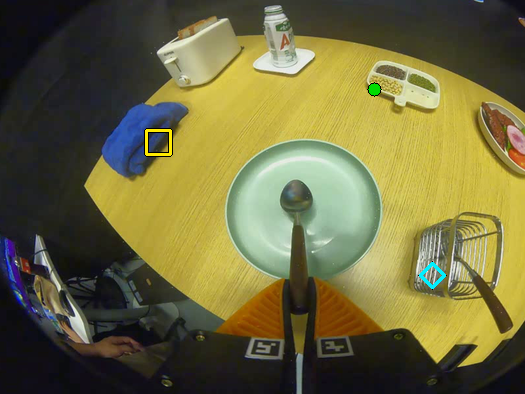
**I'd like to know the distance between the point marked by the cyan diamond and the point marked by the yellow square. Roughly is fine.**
51 cm

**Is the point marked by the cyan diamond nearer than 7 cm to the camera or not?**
no

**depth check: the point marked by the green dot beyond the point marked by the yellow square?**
no

